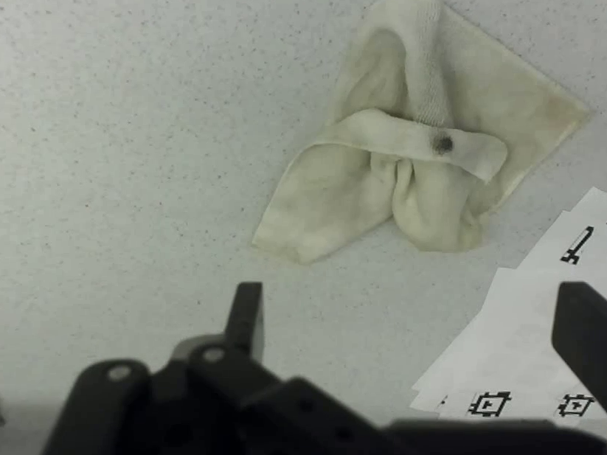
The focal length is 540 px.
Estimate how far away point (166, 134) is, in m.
0.396
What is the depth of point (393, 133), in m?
0.404
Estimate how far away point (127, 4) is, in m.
0.343
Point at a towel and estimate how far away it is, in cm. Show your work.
Location: (448, 116)
Endpoints: (353, 240), (495, 39)
Apparent span = √((495 − 353)² + (240 − 39)²) = 246 px
Physical span ≈ 18.7 cm
Depth = focal length × physical span / apparent span = 540 × 18.7 / 246 = 41.0 cm
